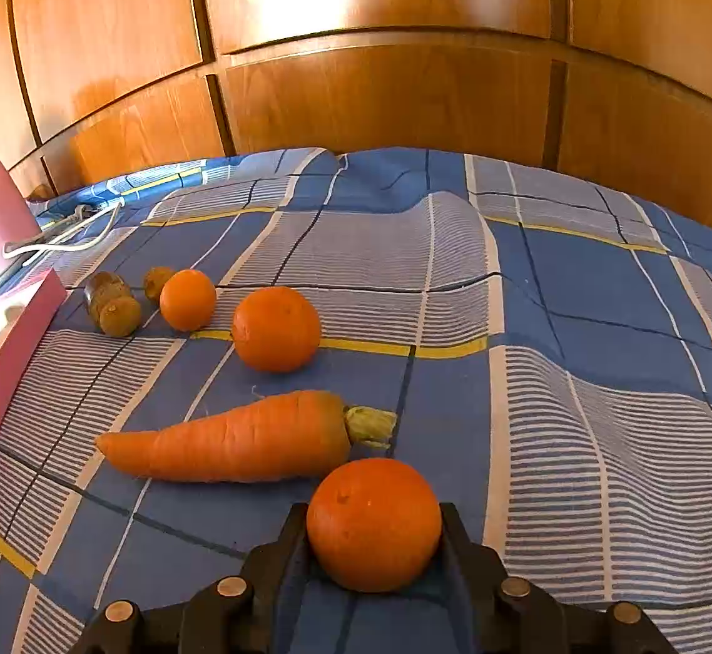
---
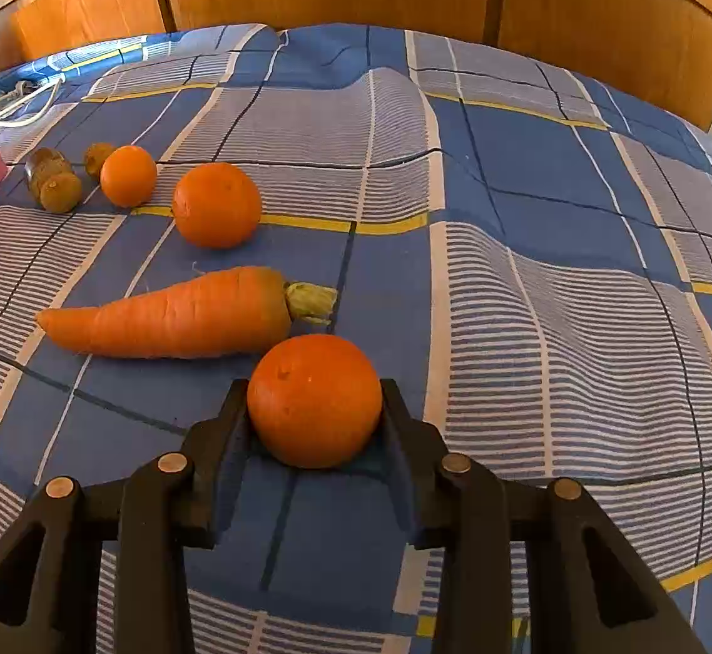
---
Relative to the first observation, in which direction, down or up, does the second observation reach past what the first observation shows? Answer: down
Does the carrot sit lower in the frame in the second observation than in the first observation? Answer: no
